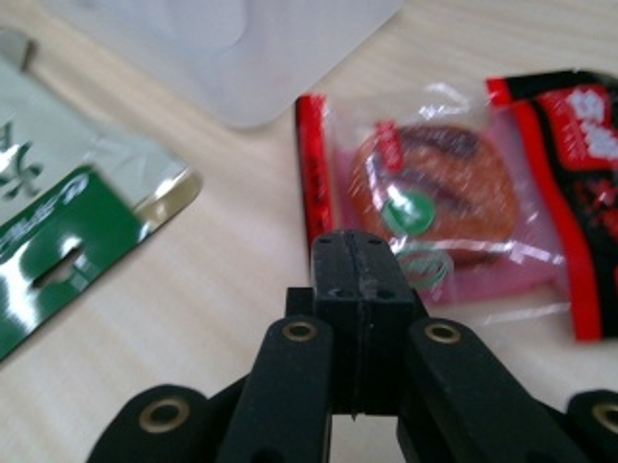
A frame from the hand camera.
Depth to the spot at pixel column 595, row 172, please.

That's 15.5 centimetres.

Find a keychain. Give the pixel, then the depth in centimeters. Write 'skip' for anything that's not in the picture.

skip

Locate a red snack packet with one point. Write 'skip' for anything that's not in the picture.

column 485, row 197

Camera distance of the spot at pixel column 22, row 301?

That's 16.0 centimetres.

